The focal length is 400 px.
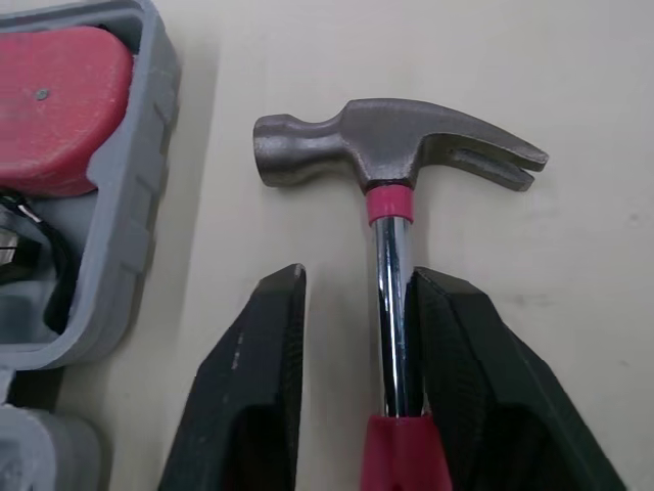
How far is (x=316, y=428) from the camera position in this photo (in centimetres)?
9.4

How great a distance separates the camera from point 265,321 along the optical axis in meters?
0.07

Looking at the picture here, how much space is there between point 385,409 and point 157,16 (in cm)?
13.4

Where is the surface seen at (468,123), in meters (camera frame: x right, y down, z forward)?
(0.036, -0.032, 0.102)

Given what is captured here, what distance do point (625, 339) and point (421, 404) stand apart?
49mm

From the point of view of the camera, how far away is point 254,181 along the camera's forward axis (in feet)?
0.39

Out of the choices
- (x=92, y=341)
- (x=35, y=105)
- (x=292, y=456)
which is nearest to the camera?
(x=292, y=456)

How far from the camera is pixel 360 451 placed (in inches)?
3.64

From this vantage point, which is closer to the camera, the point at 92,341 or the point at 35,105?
the point at 92,341

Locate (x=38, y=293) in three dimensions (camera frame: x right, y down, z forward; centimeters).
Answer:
(-8.1, 1.3, 11.0)

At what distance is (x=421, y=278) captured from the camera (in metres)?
0.09

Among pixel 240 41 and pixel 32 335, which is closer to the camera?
pixel 32 335

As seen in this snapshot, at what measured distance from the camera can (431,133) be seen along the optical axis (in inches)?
4.08

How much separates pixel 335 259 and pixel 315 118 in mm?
47

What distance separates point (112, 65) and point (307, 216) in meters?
0.07

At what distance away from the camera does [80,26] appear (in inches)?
5.26

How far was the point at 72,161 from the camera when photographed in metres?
0.11

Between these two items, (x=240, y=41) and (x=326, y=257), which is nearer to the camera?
(x=326, y=257)

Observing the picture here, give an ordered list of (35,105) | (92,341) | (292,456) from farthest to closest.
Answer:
(35,105)
(92,341)
(292,456)

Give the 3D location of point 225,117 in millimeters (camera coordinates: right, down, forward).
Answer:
(-33, -42, 127)

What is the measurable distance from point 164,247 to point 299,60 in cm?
7.4

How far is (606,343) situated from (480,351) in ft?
0.15

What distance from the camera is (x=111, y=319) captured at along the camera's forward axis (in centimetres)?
9.9
